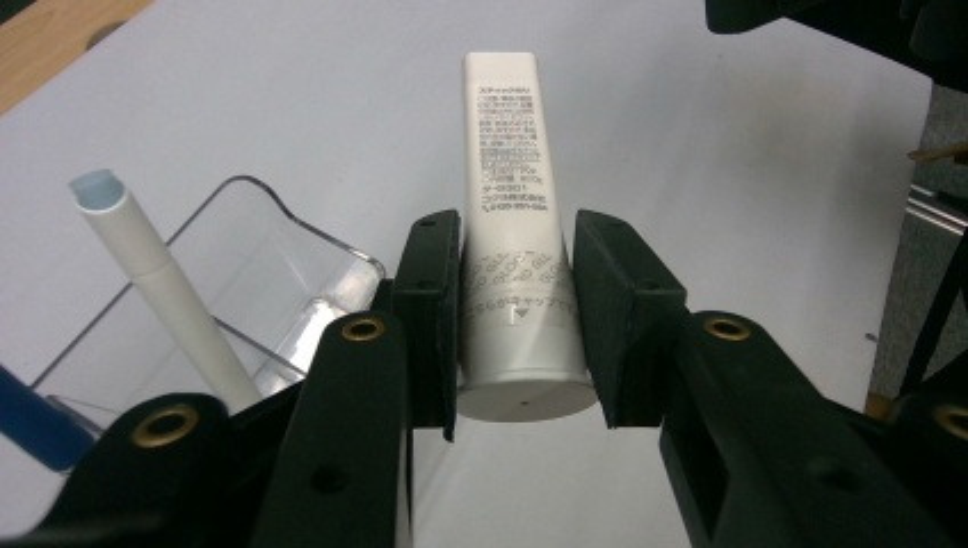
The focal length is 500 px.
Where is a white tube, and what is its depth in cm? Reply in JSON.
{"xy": [108, 206], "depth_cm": 12.8}
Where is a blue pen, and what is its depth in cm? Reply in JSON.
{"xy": [37, 428], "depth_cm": 12.8}
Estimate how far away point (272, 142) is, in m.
0.299
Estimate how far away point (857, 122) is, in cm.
31.0
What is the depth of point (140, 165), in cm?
29.0
